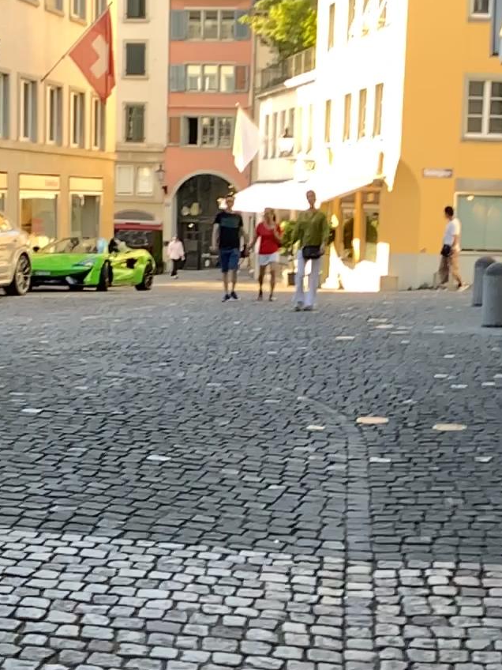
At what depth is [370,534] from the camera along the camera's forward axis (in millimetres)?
4965

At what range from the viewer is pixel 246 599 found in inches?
163

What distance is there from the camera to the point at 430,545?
480 centimetres

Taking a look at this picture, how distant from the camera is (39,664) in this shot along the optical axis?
3.45 meters
